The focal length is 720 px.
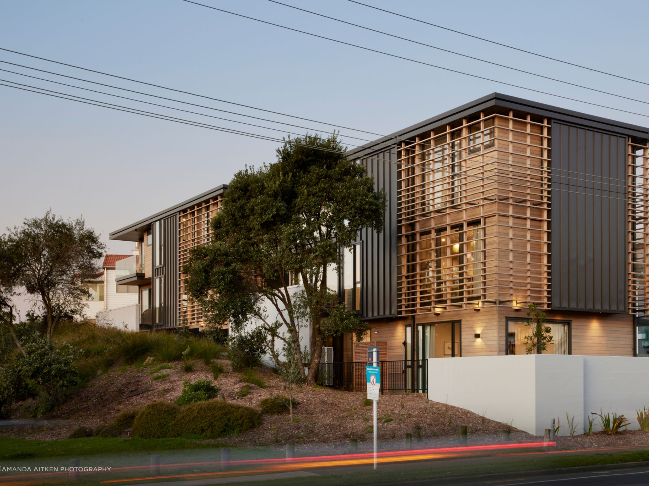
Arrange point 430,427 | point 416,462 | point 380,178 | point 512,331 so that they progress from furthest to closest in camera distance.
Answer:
1. point 380,178
2. point 512,331
3. point 430,427
4. point 416,462

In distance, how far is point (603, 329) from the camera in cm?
2512

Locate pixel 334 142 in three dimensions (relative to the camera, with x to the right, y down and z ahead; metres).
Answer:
(0.36, -3.48, 24.89)

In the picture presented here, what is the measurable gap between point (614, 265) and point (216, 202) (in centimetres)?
2094

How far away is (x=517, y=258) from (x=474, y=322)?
2527 millimetres

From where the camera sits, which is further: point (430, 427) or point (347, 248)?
point (347, 248)

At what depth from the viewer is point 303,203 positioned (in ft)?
77.8

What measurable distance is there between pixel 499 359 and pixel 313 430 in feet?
18.1

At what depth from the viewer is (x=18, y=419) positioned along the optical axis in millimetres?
23678

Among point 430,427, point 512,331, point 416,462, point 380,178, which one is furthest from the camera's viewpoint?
point 380,178

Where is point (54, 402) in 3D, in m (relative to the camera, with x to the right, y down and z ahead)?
(-8.99, 5.33, 24.28)

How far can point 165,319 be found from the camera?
42.3 m

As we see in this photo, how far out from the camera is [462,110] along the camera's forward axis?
2407 centimetres

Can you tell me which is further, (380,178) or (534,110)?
(380,178)

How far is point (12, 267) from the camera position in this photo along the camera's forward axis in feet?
87.7

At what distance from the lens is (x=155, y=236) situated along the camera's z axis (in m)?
45.6

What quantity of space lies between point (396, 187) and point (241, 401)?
10.0 metres

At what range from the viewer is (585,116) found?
965 inches

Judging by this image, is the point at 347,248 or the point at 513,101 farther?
the point at 347,248

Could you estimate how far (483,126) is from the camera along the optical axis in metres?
23.6

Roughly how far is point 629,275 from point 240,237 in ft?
45.0

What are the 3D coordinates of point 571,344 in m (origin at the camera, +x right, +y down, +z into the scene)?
(8.31, 3.43, 24.12)

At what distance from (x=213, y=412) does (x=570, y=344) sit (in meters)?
12.2
